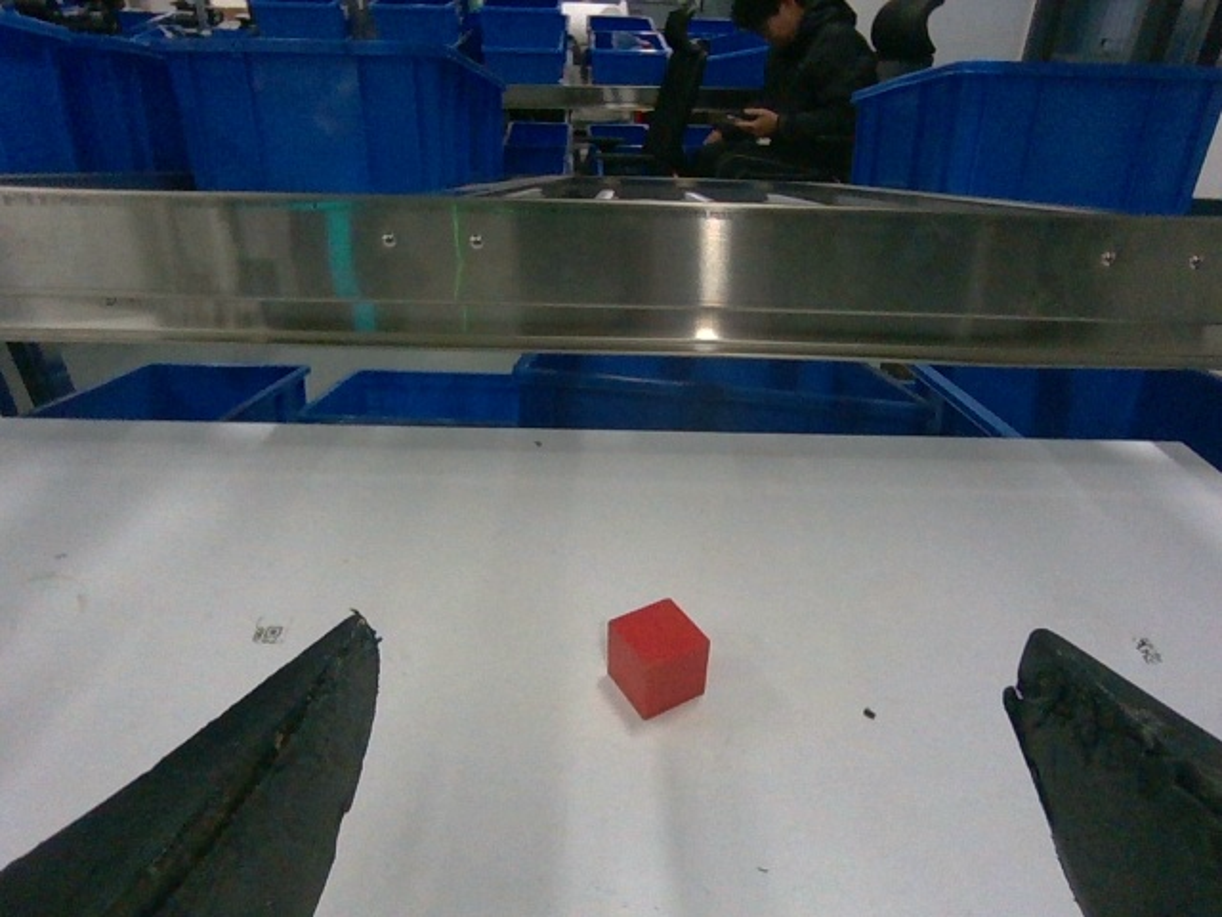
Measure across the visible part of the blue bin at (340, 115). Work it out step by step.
Real span ≈ 42.6 cm
Endpoints: (192, 112), (501, 120)
Apparent span = √((501 - 192)² + (120 - 112)²) = 309 px
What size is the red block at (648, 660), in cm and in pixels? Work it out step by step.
Real span ≈ 4.9 cm
Endpoints: (612, 677), (705, 635)
Apparent span = √((705 - 612)² + (677 - 635)²) = 102 px
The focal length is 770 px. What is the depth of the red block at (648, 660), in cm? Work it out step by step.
Distance = focal length · real span / apparent span = 770 · 4.9 / 102 = 37.0 cm
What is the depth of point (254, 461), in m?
0.550
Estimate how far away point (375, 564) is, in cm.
45.1
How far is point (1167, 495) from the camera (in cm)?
55.0
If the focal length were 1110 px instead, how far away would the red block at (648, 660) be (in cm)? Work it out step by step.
Distance = focal length · real span / apparent span = 1110 · 4.9 / 102 = 53.3 cm
